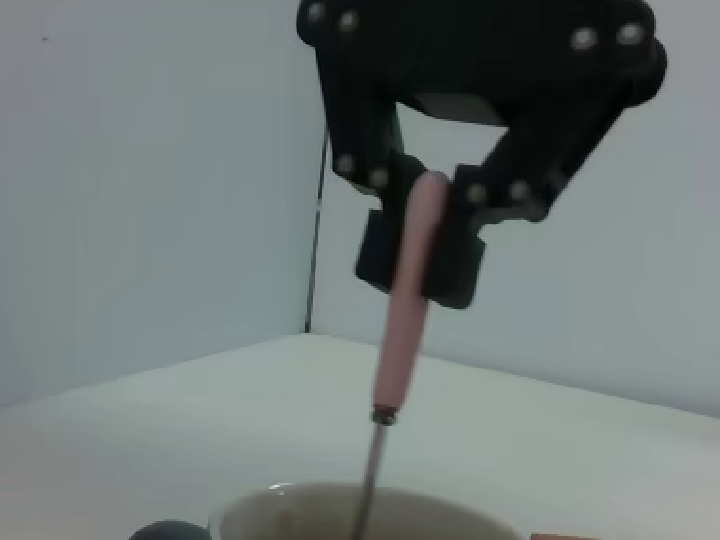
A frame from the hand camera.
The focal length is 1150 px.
[request] Tell me the distance from the viewpoint to the surface at (114, 31).
A. 27.0 in
B. 10.4 in
C. 43.6 in
D. 16.7 in
[reply] A
[request] Tell me the distance from the viewpoint to the surface at (192, 209).
A. 31.1 in
B. 15.2 in
[reply] A
[request] Tell me the distance from the viewpoint to the surface at (38, 19).
A. 11.7 in
B. 24.6 in
C. 51.6 in
D. 108.4 in
[reply] B
[request] Tell me the distance from the viewpoint to the surface at (694, 80).
A. 32.8 in
B. 15.1 in
C. 7.0 in
D. 3.2 in
[reply] A
[request] Tell me the distance from the viewpoint to the surface at (201, 171).
A. 31.2 in
B. 22.2 in
C. 11.3 in
D. 15.8 in
[reply] A
[request] Tell me the distance from the viewpoint to the surface at (65, 220).
A. 26.4 in
B. 56.9 in
C. 122.6 in
[reply] A
[request] For this image, determine the depth of the surface at (213, 292).
A. 61.6 in
B. 115.8 in
C. 32.8 in
[reply] C
